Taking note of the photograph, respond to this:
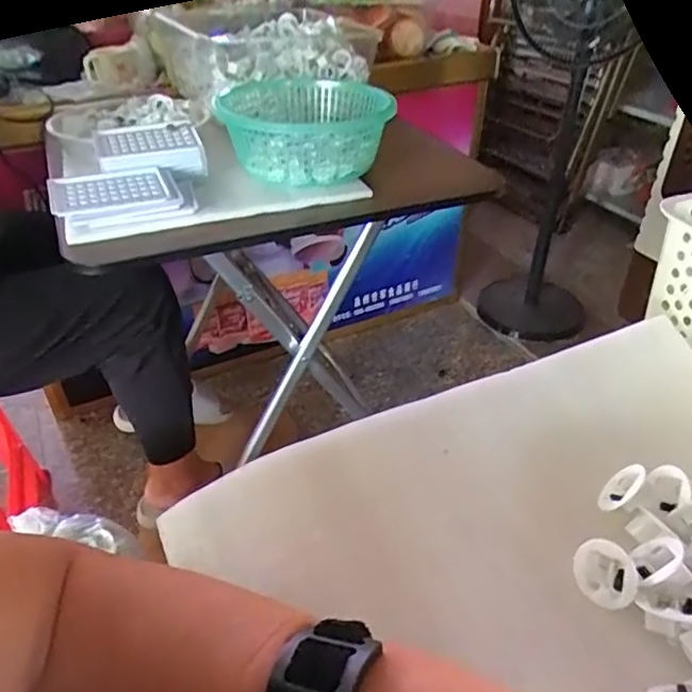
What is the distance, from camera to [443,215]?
1627 millimetres

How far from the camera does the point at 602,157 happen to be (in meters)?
2.30

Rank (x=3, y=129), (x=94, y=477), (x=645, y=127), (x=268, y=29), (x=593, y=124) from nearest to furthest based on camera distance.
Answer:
1. (x=268, y=29)
2. (x=3, y=129)
3. (x=94, y=477)
4. (x=593, y=124)
5. (x=645, y=127)

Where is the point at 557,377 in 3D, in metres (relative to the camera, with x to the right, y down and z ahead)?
(0.139, 0.021, 0.393)

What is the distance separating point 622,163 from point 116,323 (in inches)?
84.93

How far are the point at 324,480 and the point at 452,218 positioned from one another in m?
1.42

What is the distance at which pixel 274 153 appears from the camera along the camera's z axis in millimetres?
764

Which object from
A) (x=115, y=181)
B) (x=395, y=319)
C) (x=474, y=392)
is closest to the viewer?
(x=474, y=392)

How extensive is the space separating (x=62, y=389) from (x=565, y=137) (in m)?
1.62

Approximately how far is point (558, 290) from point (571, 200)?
1.778ft

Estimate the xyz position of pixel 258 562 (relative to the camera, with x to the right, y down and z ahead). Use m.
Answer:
(-0.054, 0.133, 0.368)

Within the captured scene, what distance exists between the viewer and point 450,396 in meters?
0.39

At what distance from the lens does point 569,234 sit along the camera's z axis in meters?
2.19

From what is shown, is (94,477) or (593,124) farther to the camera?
(593,124)

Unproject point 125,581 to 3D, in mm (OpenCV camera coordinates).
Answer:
(-102, 109, 277)

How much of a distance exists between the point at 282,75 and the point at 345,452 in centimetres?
79.0

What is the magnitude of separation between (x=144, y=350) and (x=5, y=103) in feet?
1.75

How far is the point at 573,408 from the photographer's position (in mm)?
382

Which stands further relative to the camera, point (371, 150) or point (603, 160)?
point (603, 160)

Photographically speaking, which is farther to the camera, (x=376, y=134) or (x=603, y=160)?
(x=603, y=160)

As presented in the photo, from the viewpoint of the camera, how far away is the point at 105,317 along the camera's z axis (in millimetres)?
791

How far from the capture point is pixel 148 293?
75.1cm

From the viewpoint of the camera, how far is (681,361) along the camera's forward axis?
1.341ft
